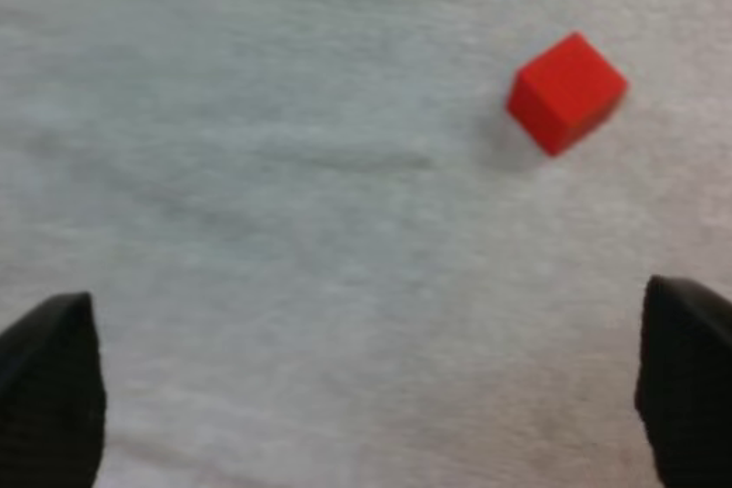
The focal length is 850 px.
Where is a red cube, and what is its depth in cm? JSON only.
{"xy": [566, 92], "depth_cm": 42.4}
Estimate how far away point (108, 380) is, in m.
0.409
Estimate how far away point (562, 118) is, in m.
0.418
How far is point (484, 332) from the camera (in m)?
0.413
